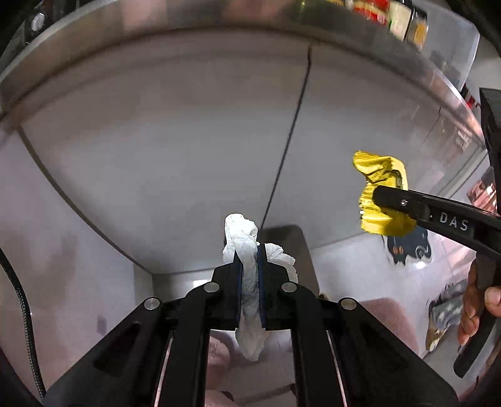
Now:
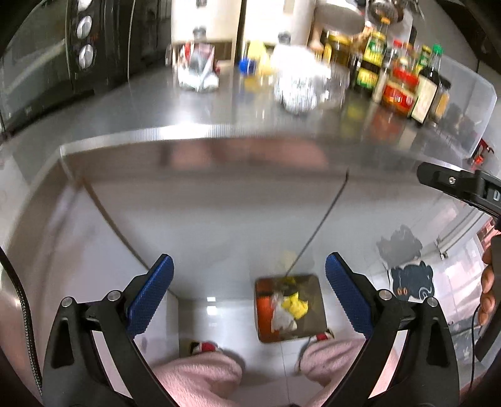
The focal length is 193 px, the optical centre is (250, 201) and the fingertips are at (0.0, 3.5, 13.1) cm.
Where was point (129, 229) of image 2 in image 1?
[68, 180]
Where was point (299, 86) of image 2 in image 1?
out of view
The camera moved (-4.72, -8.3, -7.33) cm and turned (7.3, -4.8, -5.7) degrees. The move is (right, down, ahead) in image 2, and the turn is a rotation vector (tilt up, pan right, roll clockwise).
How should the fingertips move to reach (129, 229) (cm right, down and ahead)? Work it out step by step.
In image 1: (68, 180)
Lens distortion: too large to triangulate
Depth by eye: about 28.1 cm
Right of the camera: about -20.7 cm
Down from the camera: about 4.7 cm
From the fingertips = (right, down, depth) - fingertips = (-20.7, 4.7, 28.1) - (0.0, 3.5, 13.1) = (-20.7, 1.2, 15.0) cm
Would closing now pinch that exact spot? no
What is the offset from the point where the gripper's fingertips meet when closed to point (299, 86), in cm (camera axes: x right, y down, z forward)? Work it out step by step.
In image 1: out of view, so can't triangulate
Depth by eye: about 18.5 cm
Right of the camera: about 5.5 cm
Down from the camera: about -12.9 cm
From the fingertips = (right, down, depth) - fingertips = (5.5, -12.9, 18.5) - (0.0, 3.5, 13.1) = (5.5, -16.4, 5.4) cm
Would closing now pinch that exact spot? no
